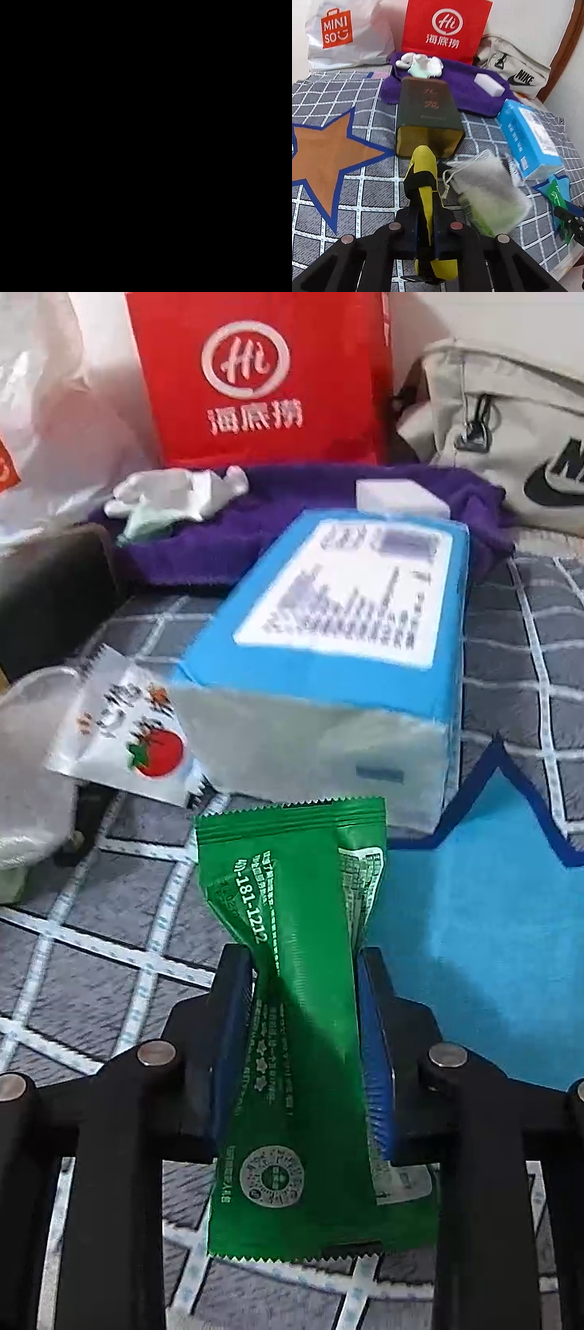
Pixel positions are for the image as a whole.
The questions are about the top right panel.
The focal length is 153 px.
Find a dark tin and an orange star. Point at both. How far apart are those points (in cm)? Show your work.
Dark tin: at (428, 119), depth ~ 16.6 cm
Orange star: at (324, 153), depth ~ 18.0 cm
Offset in the image plane ~ 14.8 cm
Depth offset = 18.0 - 16.6 = 1.4 cm
Straight-line distance = sqrt(offset in the image plane**2 + depth offset**2) = sqrt(14.8**2 + 1.4**2) = 14.9 cm
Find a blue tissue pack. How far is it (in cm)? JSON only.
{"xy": [528, 141], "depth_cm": 21.1}
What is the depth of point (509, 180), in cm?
18.6
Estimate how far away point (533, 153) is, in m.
0.20
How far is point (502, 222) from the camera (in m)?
0.14
